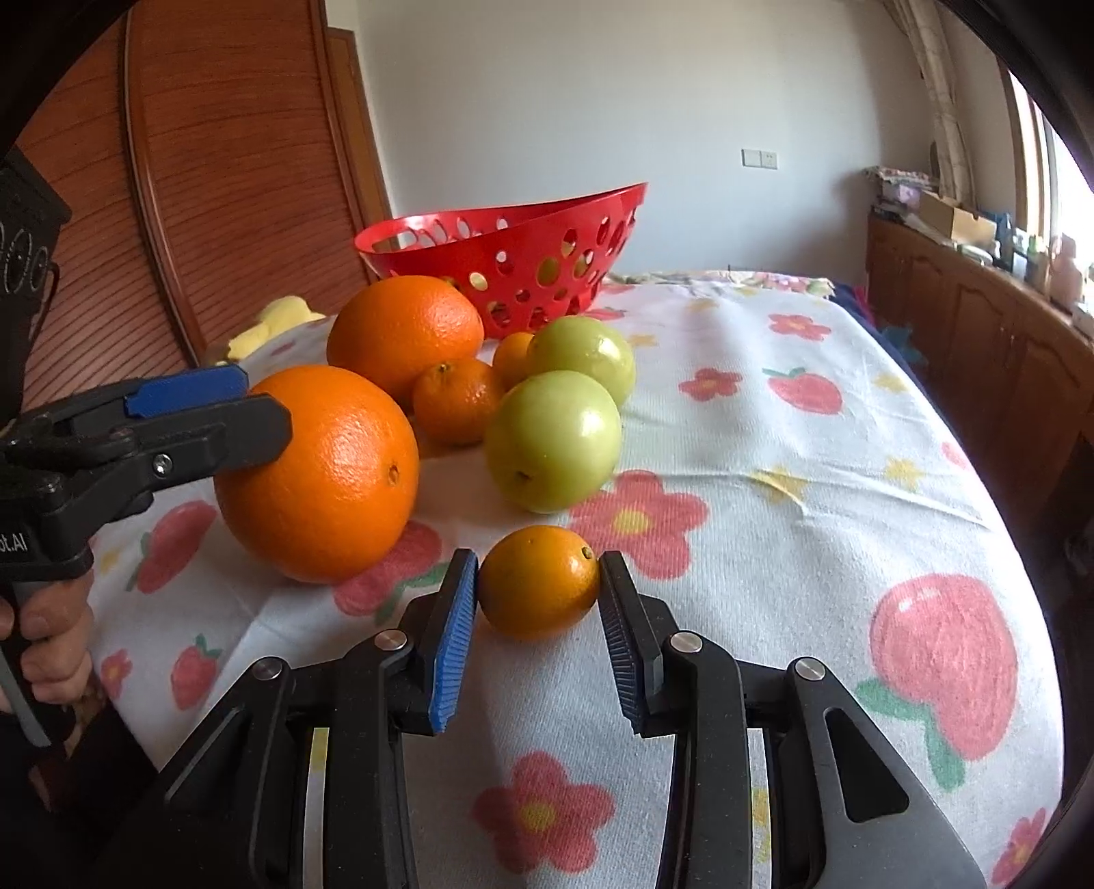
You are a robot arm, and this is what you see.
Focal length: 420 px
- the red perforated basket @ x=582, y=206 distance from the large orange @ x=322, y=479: 21.0 centimetres.
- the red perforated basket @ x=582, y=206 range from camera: 22.1 centimetres.
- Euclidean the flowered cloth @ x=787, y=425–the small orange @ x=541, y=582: 15.1 centimetres.
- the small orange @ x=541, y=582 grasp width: 3.5 centimetres.
